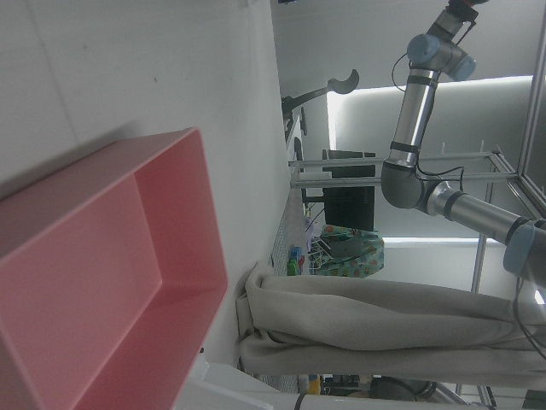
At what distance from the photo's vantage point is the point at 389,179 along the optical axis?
1.151 m

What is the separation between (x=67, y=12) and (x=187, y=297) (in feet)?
1.212

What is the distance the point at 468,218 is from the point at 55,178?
1.034m

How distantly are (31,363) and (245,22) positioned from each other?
971 mm

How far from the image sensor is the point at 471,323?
0.889m

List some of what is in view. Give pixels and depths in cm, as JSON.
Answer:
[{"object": "basket", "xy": [103, 283], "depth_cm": 44.9}]

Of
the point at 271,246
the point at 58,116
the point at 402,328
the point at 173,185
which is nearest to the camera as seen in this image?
the point at 58,116

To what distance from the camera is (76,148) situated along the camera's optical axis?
0.413 m

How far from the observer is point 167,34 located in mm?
619

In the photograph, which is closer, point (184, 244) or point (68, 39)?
point (68, 39)

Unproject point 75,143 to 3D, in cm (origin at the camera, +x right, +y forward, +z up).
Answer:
(-20.9, 41.2, 6.2)

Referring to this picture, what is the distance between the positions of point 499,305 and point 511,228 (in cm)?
20.4

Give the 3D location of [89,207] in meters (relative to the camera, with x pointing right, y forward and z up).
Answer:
(-0.203, 0.429, -0.004)

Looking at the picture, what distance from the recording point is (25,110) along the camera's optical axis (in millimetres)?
349

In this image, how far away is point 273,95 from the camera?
1425mm

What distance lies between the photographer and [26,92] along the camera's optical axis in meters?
0.351

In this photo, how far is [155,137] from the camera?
0.457m

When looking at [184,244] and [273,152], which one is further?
[273,152]
